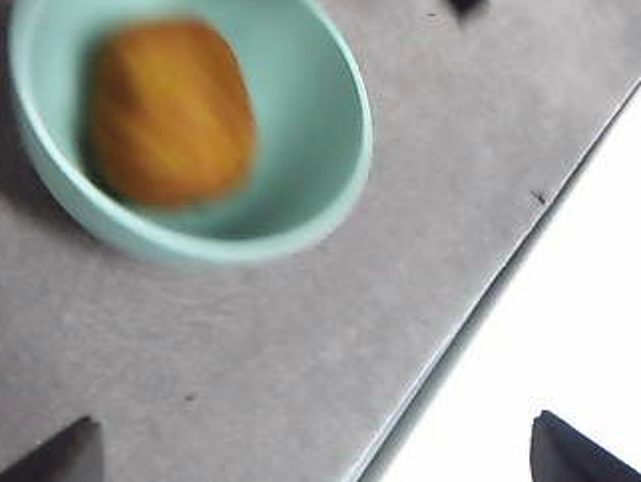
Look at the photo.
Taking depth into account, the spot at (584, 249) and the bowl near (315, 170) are 171 mm apart.
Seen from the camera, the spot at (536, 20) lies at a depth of 494 mm.
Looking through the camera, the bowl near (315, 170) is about 338 mm away.
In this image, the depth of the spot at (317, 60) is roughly 343 mm.
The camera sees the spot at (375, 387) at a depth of 362 mm.
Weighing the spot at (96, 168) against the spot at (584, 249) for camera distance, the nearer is the spot at (96, 168).
